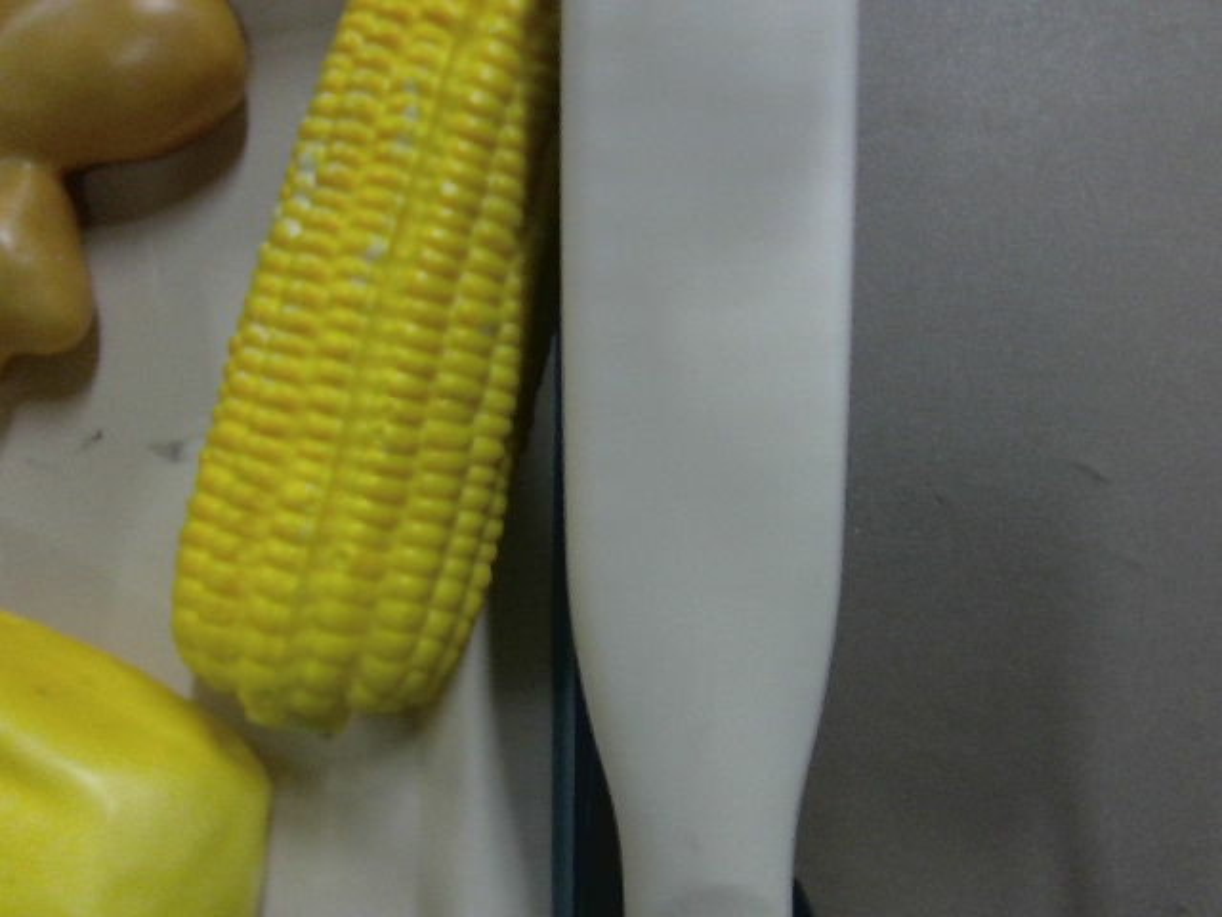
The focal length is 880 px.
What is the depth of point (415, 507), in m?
0.147
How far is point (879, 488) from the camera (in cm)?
20.2
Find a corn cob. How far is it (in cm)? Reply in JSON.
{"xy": [365, 423], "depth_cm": 14.3}
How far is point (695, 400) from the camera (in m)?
0.119
